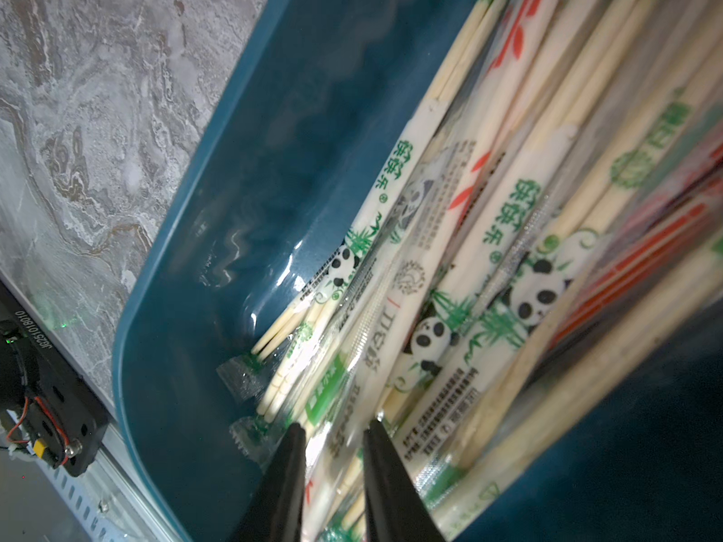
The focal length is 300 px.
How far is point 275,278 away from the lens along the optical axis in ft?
0.486

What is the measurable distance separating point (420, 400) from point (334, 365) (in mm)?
33

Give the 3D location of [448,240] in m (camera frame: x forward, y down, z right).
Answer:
(0.089, -0.008, 0.024)

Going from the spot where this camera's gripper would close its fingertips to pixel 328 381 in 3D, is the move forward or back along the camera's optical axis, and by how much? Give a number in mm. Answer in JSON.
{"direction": "forward", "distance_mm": 17}

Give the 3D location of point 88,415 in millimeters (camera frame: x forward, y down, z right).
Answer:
(210, 100, -203)

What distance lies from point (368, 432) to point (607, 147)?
0.094 metres

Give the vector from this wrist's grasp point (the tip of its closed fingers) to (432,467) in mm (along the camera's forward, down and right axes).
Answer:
(1, 7, 29)

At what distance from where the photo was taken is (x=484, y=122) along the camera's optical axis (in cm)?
8.8

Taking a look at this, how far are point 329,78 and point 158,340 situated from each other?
110mm

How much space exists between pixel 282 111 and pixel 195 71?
0.104 m

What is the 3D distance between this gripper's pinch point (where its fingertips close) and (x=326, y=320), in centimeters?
4.2

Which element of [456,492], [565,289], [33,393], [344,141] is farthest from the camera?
[33,393]

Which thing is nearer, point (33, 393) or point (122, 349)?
point (122, 349)

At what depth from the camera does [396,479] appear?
0.069 m

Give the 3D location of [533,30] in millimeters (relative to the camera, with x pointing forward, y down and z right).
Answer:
(83, -60, 45)

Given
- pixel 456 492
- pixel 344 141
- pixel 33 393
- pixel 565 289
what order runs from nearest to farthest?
pixel 565 289 → pixel 456 492 → pixel 344 141 → pixel 33 393

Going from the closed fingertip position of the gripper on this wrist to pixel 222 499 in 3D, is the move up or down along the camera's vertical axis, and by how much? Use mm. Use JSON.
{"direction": "down", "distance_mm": 38}

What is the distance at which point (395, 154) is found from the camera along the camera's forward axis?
115 millimetres

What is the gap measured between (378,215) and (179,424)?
0.379ft

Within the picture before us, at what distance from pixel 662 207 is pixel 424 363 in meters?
0.072

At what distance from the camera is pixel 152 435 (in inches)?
4.46

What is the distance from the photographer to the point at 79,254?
20.1 centimetres

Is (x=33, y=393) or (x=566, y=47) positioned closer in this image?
(x=566, y=47)

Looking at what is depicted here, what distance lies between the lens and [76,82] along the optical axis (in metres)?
0.180

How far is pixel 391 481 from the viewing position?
0.224 ft

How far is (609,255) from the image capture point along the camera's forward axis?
84 millimetres

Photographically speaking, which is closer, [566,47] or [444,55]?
[566,47]
